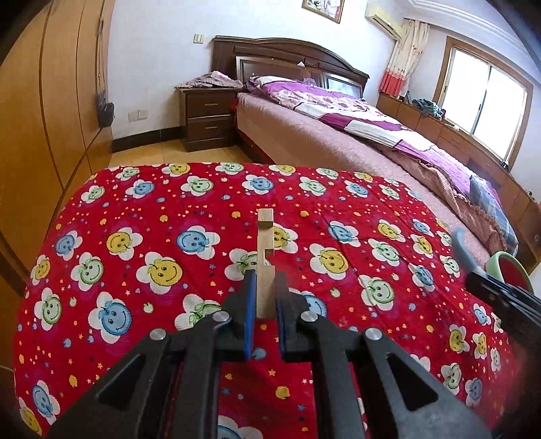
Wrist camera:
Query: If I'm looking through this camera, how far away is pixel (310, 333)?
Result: 0.068 metres
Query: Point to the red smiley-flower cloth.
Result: (135, 270)
